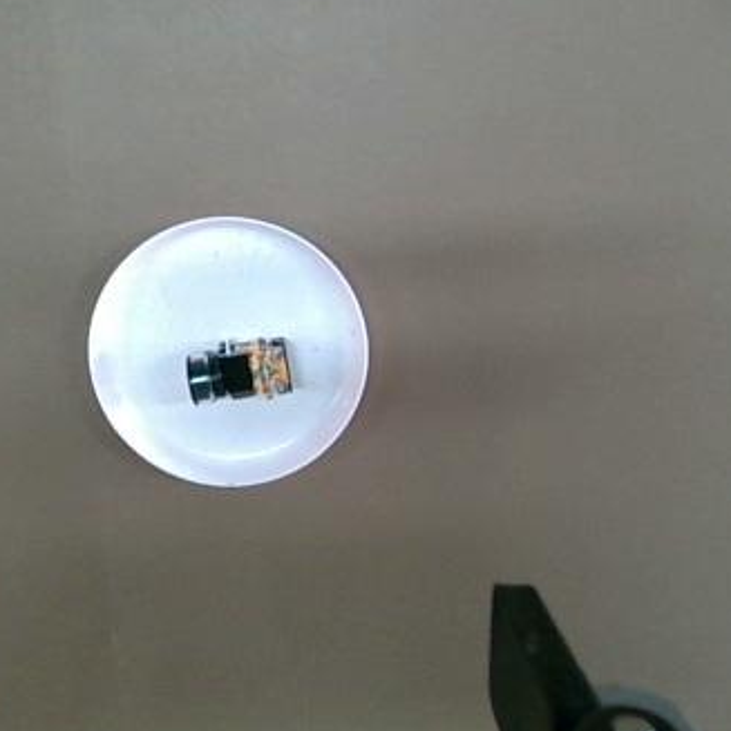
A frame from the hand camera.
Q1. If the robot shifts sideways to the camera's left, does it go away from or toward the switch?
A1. toward

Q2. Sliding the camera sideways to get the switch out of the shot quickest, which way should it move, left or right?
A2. right

